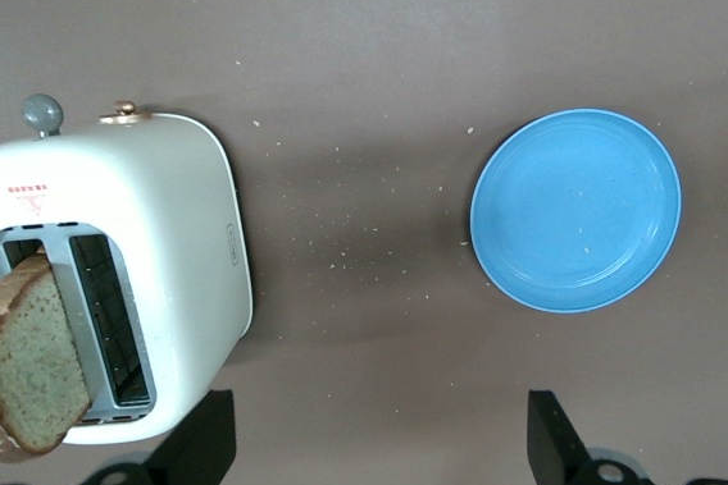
[request] Moving sideways at a steady speed, the toaster would exit the picture slowest by heading which way, right or left?
[A] left [B] right
[reply] B
[request] Nudging the toaster so it sits nearer the image's vertical centre line means moving it which way, left or right?
[A] right [B] left
[reply] A
[request] Would a gripper starting at the right edge of the image have more or less risk of hitting the blue plate seen at column 577, row 210 than one at the left edge?
[A] less [B] more
[reply] B
